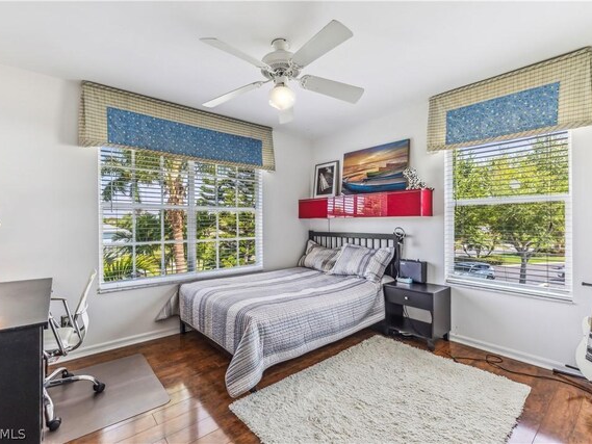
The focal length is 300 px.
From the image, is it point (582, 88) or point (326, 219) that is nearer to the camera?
point (582, 88)

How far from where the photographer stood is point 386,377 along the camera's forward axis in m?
2.35

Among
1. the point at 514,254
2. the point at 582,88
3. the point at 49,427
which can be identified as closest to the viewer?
the point at 49,427

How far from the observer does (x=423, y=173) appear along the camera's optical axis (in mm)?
3335

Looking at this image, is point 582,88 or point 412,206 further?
point 412,206

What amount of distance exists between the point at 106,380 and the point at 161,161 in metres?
2.12

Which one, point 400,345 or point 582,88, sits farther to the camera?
point 400,345

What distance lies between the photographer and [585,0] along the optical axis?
5.89 feet

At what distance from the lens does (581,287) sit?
2.42 meters

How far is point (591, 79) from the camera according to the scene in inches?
90.7

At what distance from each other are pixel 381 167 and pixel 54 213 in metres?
3.43

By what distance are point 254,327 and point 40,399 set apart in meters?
1.18

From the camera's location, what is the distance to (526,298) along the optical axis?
269 centimetres

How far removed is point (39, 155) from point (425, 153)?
3.74 m

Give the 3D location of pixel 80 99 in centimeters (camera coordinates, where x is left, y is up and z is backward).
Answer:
(200, 114, -268)

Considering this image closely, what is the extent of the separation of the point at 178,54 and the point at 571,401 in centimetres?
373

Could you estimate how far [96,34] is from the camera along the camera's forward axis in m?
1.98

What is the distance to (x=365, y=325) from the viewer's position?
2.96 metres

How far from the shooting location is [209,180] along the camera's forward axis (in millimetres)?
3593

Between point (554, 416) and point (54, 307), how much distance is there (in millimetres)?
3867

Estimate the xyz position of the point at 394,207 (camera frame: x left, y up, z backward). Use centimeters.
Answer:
(-110, 16, -337)

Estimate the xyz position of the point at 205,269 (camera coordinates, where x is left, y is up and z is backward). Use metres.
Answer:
(1.10, -0.58, -3.56)

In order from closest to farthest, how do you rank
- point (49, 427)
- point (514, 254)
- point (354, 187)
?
point (49, 427) → point (514, 254) → point (354, 187)
